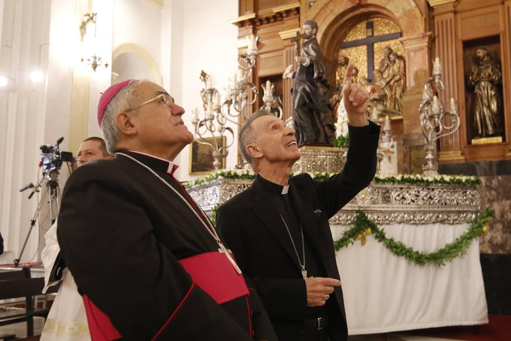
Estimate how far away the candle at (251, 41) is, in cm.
575.0
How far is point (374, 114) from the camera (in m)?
6.336
